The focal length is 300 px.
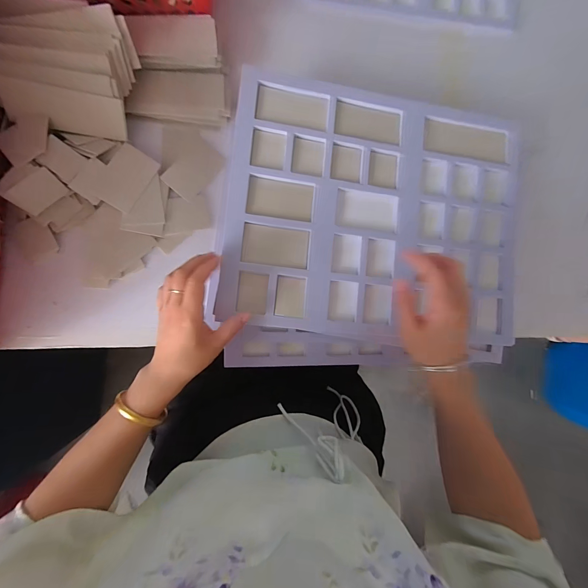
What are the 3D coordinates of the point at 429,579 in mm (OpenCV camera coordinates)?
(91, 193, 202)

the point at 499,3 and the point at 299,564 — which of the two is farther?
the point at 499,3

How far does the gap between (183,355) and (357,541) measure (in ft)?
0.775

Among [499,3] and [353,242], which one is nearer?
[353,242]

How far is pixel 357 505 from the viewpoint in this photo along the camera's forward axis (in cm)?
26.0

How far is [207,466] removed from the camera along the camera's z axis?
12.76 inches

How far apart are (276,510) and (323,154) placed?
1.371 ft

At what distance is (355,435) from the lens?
424 millimetres

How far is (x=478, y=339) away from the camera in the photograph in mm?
452

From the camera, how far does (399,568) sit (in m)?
0.214

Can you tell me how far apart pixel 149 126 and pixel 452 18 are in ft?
1.827

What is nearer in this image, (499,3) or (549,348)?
(499,3)

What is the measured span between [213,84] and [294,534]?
0.558 metres

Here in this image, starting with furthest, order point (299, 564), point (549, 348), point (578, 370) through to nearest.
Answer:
1. point (549, 348)
2. point (578, 370)
3. point (299, 564)

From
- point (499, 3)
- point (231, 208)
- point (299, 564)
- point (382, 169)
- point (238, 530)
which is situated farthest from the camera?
point (499, 3)

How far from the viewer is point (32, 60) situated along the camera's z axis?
35.6 centimetres

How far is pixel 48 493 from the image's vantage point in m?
0.301

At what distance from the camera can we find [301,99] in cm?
41.9

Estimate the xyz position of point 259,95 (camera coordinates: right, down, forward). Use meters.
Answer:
(-0.047, -0.273, 0.412)

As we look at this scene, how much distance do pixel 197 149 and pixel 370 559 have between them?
52.2cm

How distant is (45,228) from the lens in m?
0.412

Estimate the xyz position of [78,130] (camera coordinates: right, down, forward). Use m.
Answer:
(-0.295, -0.225, 0.411)

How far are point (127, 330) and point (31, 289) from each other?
138 mm
